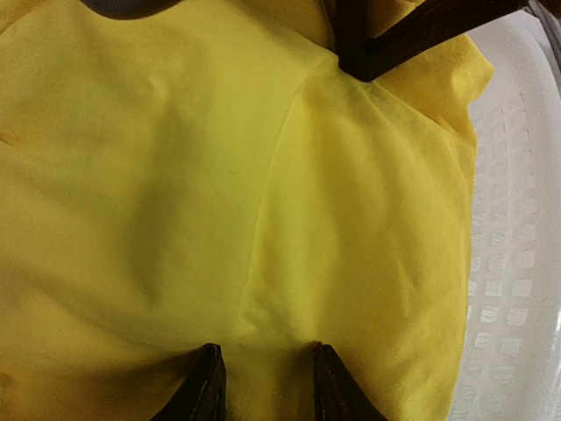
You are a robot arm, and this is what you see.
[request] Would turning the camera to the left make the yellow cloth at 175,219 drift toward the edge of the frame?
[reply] no
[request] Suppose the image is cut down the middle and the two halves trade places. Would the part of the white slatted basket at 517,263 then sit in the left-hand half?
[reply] yes
